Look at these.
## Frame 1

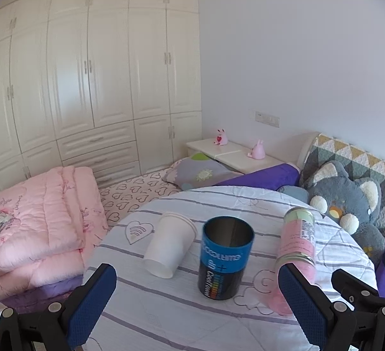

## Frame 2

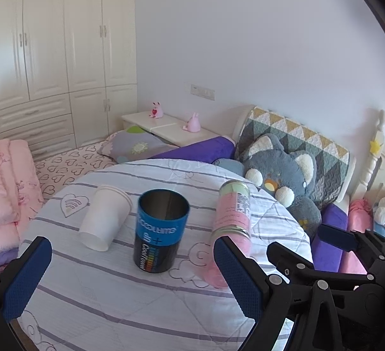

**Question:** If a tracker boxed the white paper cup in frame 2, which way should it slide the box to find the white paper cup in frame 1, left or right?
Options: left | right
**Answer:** right

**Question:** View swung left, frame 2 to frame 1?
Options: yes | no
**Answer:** yes

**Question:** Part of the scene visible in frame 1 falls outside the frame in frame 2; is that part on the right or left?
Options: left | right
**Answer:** left

